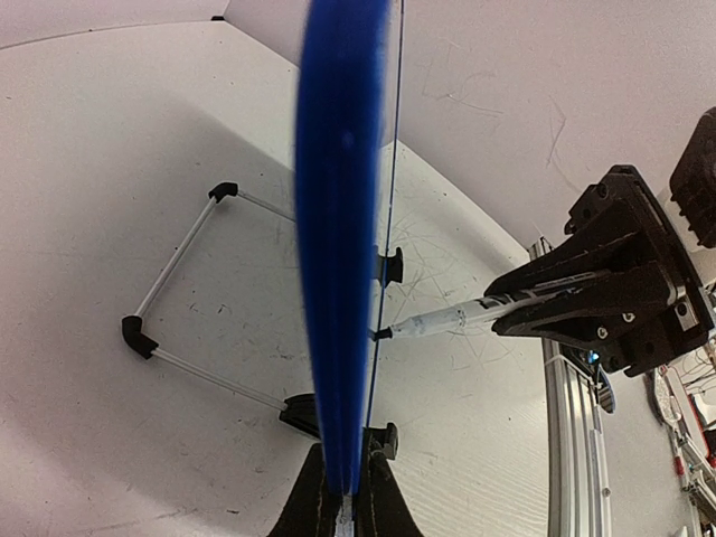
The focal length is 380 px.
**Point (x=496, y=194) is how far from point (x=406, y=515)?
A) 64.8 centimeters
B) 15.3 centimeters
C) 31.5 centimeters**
A

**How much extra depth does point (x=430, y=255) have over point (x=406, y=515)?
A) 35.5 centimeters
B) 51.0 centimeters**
A

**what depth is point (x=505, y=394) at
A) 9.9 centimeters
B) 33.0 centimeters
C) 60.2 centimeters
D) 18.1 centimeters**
B

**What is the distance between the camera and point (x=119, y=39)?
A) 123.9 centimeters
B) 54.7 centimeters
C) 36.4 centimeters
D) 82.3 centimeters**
C

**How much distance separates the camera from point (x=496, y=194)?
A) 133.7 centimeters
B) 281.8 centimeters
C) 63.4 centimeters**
C

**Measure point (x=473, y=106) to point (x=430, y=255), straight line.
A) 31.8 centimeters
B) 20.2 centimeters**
A

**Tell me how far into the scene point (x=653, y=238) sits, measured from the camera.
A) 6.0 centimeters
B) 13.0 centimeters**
B

